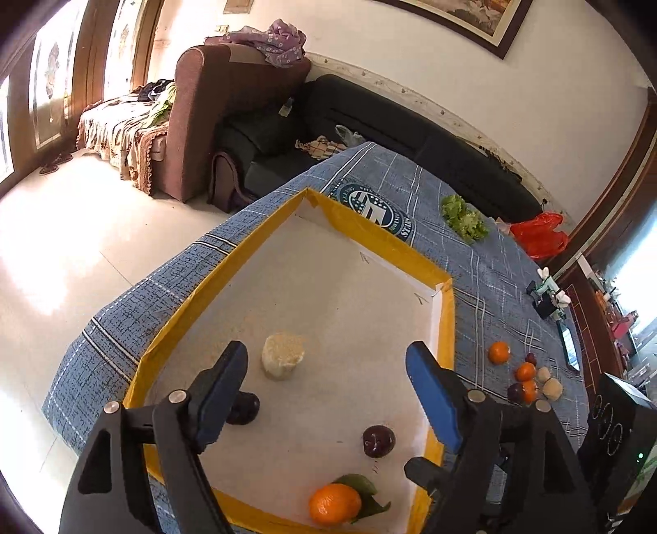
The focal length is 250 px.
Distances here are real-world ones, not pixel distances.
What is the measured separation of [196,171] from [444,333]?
55.29 inches

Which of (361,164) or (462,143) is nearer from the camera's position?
(361,164)

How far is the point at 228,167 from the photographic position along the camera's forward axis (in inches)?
46.03

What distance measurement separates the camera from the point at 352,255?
1.034 ft

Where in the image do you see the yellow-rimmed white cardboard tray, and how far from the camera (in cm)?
[369, 236], 31.7 cm

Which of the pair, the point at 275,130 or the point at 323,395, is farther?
the point at 275,130

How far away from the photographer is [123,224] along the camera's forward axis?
1.041m

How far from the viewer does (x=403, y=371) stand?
0.238 m

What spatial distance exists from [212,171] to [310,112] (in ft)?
2.273

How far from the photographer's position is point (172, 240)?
1.114 m

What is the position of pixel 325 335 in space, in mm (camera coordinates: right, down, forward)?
(-2, 55, 232)

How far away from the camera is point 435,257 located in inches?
15.46

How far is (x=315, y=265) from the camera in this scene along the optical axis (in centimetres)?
27.9

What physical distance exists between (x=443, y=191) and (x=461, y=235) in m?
0.213

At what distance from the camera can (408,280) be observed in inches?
12.92

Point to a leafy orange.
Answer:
(334, 503)

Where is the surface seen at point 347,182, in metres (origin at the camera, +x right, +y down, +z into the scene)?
(0.035, -0.168, 0.432)

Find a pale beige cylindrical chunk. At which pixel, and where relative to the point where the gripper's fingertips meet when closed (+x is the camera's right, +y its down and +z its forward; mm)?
[283,355], offset (-31, 22, 42)

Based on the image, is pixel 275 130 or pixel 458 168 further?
pixel 458 168

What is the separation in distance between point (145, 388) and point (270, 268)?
165mm
